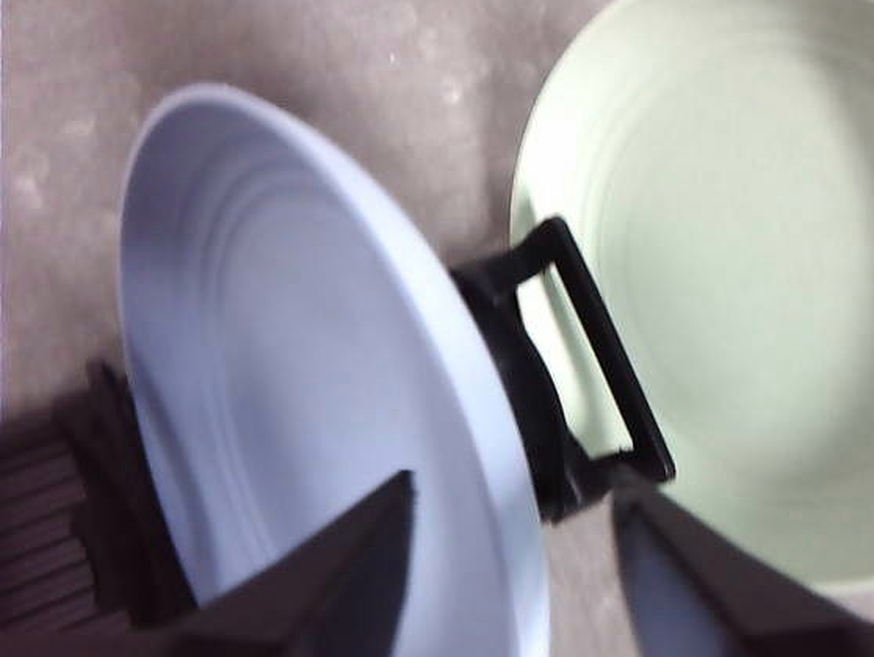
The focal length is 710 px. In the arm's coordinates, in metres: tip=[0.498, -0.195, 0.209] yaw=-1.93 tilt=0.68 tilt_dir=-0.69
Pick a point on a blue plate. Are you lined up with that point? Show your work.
Blue plate: at (299, 395)
Spot straight below the gripper: (509, 519)
Offset right in the image ≈ -0.042 m
Offset up in the image ≈ 0.040 m
Image right, in the arm's axes = (cos(yaw), sin(yaw)) = (cos(-1.93), sin(-1.93)) = (-0.352, -0.936)
Image up, in the arm's axes = (-sin(yaw), cos(yaw)) = (0.936, -0.352)
Move = offset right × image right + offset up × image up = -0.042 × (-0.352, -0.936) + 0.040 × (0.936, -0.352) = (0.052, 0.025) m
New position = tip + move = (0.498, -0.195) + (0.052, 0.025) = (0.550, -0.170) m
Distance to move = √(0.052² + 0.025²) = 0.058 m
Lined up (within 0.02 m)? 0.058 ≥ 0.02, so no
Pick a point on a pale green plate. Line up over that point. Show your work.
Pale green plate: at (752, 270)
Spot straight below the gripper: (509, 519)
Offset right in the image ≈ 0.104 m
Offset up in the image ≈ 0.087 m
Image right, in the arm's axes = (cos(yaw), sin(yaw)) = (cos(-1.93), sin(-1.93)) = (-0.352, -0.936)
Image up, in the arm's axes = (-sin(yaw), cos(yaw)) = (0.936, -0.352)
Move = offset right × image right + offset up × image up = 0.104 × (-0.352, -0.936) + 0.087 × (0.936, -0.352) = (0.045, -0.128) m
New position = tip + move = (0.498, -0.195) + (0.045, -0.128) = (0.543, -0.323) m
Distance to move = √(0.045² + (-0.128)²) = 0.136 m
Lined up already (within 0.02 m)? 0.136 ≥ 0.02, so no
